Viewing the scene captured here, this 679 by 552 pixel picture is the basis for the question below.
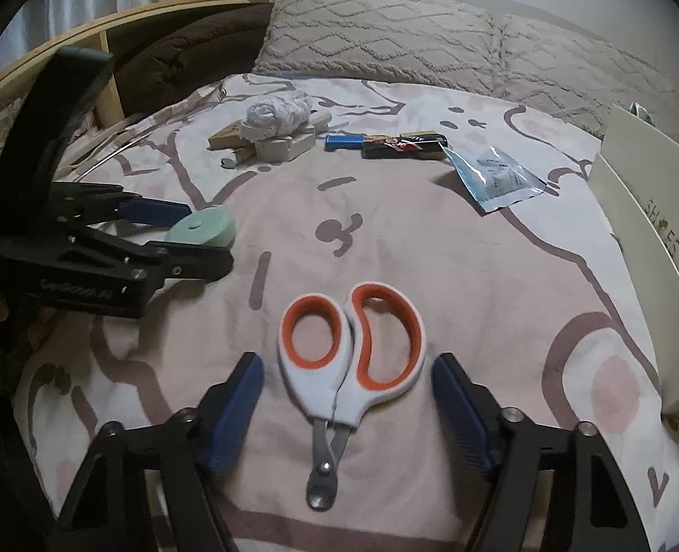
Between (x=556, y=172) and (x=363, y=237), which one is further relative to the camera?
(x=556, y=172)

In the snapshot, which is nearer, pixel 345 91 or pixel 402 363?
pixel 402 363

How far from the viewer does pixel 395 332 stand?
0.390 feet

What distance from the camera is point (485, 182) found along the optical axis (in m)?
0.185

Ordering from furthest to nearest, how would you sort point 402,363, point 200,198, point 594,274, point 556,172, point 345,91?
point 345,91
point 556,172
point 200,198
point 594,274
point 402,363

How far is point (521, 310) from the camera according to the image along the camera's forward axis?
0.120 metres

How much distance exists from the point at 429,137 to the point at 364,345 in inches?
8.60

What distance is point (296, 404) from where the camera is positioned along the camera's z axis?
0.099 m

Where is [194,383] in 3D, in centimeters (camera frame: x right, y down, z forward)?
(-6.0, 4.3, 10.1)

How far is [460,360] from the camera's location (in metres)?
0.107

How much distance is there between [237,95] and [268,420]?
0.545m

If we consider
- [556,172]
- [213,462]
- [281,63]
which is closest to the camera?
[213,462]

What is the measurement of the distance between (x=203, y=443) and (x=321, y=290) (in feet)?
0.294

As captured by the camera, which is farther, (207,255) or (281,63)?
(281,63)

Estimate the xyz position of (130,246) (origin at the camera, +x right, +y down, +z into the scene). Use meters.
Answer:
(-0.092, -0.014, 0.101)

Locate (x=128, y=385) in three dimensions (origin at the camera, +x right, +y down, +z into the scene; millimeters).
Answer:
(-94, 47, 94)

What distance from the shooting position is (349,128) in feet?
1.021

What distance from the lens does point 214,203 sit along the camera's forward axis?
20.2 cm

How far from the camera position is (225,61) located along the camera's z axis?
1.797 ft

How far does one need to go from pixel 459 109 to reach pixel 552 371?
0.410 metres

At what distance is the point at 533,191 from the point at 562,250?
7.7cm

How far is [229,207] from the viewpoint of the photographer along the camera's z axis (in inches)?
7.77

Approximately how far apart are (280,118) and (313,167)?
0.059 metres
